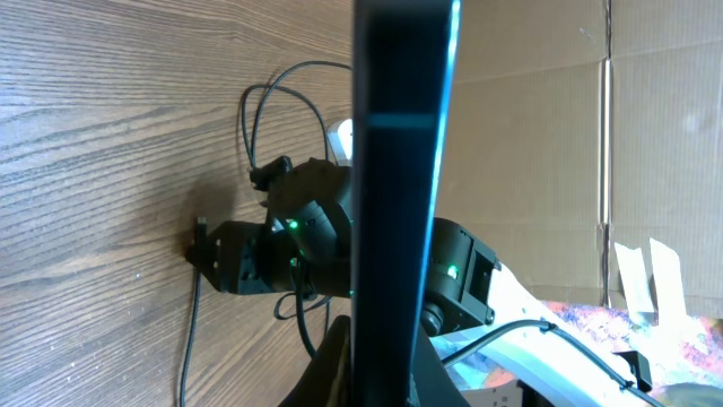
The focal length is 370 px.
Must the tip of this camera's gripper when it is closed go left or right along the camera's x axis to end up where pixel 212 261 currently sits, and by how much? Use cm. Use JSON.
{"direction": "left", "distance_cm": 14.8}

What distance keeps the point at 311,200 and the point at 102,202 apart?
0.201 m

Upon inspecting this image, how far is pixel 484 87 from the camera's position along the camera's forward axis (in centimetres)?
94.1

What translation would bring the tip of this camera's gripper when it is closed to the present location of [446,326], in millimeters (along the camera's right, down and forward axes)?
(64, 58, 181)

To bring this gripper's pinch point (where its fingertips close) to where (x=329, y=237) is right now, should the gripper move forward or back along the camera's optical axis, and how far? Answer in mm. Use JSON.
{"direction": "forward", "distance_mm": 177}

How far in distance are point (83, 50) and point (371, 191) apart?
37.5cm

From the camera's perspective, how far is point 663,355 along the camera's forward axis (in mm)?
916

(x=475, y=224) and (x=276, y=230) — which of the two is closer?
(x=276, y=230)

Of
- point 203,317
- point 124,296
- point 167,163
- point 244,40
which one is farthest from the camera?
point 244,40

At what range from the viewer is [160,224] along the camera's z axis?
0.365 metres

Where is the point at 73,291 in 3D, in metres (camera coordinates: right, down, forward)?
(-0.237, 0.071, 0.299)

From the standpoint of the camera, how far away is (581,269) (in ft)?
3.090

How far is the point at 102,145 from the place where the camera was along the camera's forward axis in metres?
0.319

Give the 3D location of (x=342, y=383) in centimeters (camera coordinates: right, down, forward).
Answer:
(-0.3, 3.2, 6.5)

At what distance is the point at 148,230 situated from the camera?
35.3 cm

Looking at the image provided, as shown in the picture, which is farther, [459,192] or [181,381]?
[459,192]

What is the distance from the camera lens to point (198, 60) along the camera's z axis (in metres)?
0.404

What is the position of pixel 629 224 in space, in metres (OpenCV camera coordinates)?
(0.637, 0.048, 0.868)

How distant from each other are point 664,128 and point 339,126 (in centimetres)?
72.3

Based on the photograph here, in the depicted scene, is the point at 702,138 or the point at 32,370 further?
the point at 702,138

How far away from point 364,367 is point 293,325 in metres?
0.507

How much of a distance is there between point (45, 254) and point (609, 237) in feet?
3.448

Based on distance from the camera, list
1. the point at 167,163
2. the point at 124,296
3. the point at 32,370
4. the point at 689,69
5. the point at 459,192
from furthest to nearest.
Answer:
the point at 459,192 → the point at 689,69 → the point at 167,163 → the point at 124,296 → the point at 32,370

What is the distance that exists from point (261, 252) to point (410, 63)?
32.3cm

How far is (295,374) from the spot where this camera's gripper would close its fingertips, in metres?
0.502

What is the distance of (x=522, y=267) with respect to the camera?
100.8 cm

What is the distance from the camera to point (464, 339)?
28.4 centimetres
